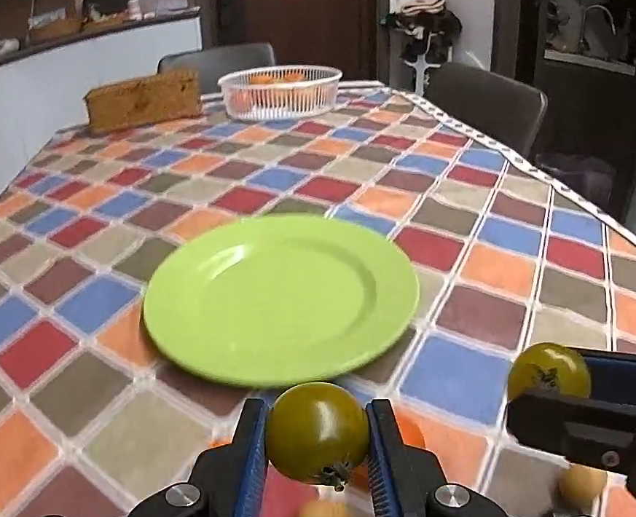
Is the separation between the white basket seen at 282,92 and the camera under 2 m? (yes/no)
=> Yes
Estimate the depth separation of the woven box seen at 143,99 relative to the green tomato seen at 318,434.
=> By about 0.763 m.
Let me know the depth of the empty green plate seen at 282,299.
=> Close to 0.357 m.
